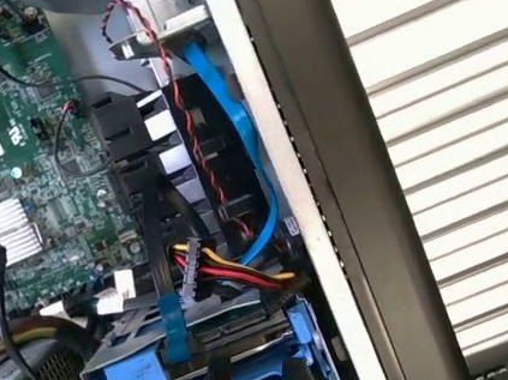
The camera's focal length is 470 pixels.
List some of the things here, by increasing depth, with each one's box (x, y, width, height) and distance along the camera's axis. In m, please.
black cable: [142, 186, 33, 112], 0.188 m
blue flat cable: [184, 43, 96, 222], 0.212 m

